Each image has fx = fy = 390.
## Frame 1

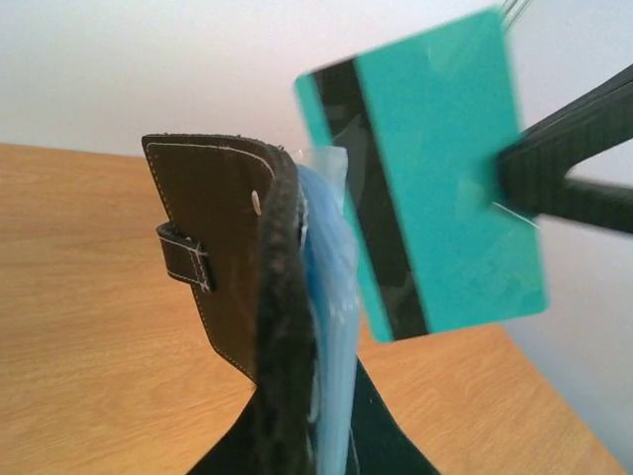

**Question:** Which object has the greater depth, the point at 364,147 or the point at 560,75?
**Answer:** point at 560,75

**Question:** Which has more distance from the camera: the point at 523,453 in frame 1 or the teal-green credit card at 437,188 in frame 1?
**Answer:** point at 523,453 in frame 1

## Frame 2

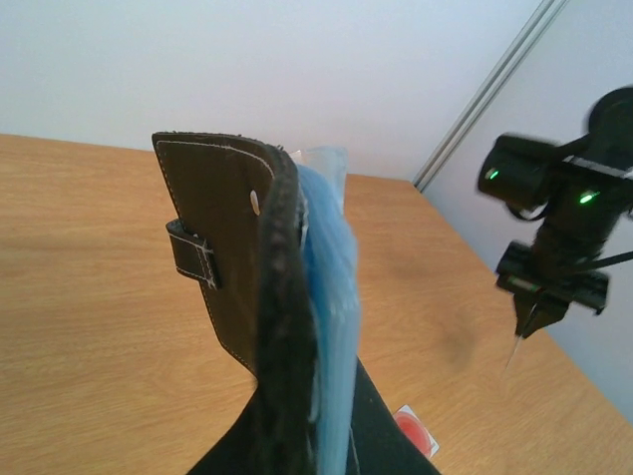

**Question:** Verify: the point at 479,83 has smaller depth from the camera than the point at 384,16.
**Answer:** nope

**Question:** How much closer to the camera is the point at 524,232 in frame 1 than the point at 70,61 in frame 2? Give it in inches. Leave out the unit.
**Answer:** 13.7

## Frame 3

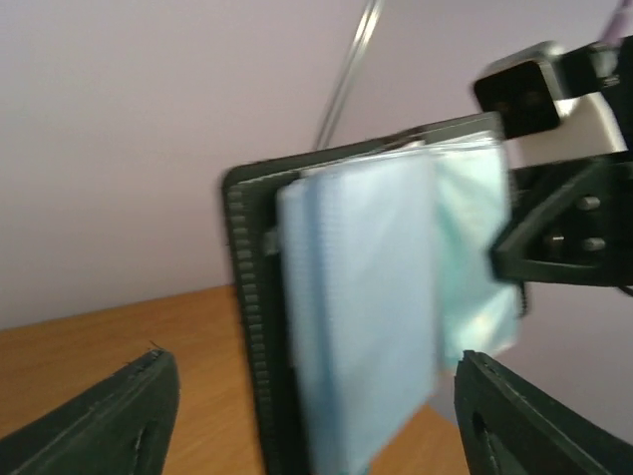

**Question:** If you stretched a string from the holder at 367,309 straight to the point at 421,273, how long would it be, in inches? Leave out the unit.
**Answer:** 1.3

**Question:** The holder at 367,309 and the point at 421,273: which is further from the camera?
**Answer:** point at 421,273

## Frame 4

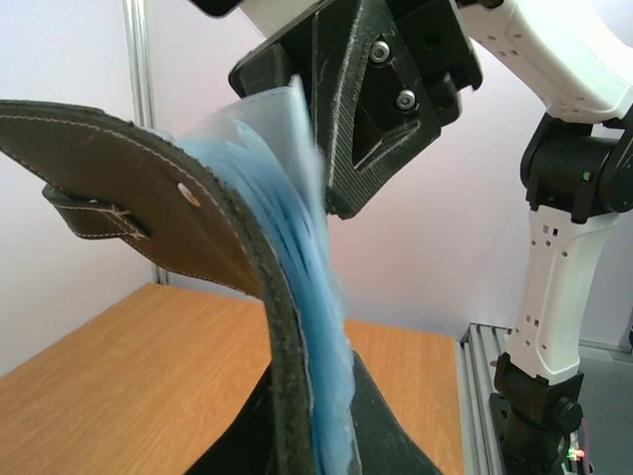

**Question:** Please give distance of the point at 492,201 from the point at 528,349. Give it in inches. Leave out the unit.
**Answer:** 13.7

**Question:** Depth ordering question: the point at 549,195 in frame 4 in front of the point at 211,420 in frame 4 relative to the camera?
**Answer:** yep

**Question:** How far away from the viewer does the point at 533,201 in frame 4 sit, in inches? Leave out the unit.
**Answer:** 15.5

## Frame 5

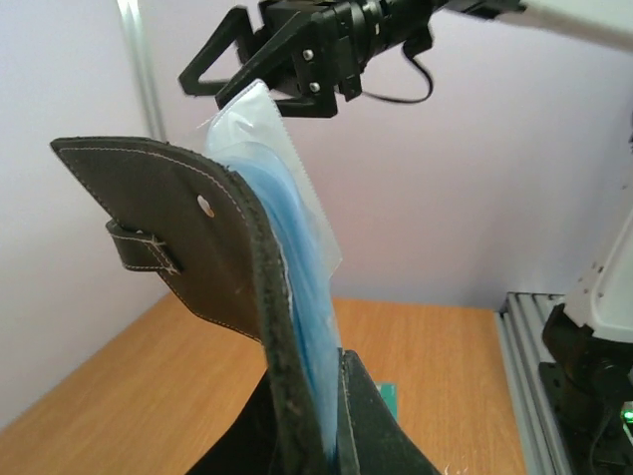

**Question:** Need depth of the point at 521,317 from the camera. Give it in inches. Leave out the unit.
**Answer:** 27.5

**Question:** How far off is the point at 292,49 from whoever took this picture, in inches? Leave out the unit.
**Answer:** 9.3

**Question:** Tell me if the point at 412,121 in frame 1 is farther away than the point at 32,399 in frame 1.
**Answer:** nope

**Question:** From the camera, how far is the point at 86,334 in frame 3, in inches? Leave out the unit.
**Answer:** 24.0

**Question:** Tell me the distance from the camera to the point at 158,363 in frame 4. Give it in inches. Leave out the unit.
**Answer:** 25.9

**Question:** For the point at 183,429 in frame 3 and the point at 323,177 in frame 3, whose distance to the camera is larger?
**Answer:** point at 183,429 in frame 3

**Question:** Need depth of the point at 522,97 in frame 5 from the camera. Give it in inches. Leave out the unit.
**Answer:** 25.0

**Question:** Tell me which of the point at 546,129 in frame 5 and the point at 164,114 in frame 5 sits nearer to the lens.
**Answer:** point at 546,129 in frame 5

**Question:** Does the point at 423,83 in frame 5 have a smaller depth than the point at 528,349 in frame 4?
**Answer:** nope

